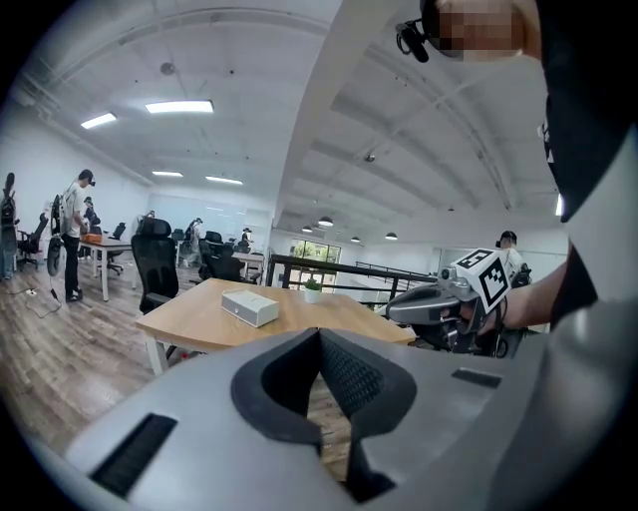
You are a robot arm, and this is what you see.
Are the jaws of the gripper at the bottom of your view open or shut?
The jaws are open, with a gap between them.
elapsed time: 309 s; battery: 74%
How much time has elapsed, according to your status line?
309 seconds
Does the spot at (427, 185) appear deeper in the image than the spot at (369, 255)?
no
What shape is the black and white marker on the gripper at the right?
Square
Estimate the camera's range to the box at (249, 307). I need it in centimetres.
That's 59 cm.
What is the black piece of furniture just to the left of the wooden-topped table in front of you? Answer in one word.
Chair
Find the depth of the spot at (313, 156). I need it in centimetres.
That's 396 cm.
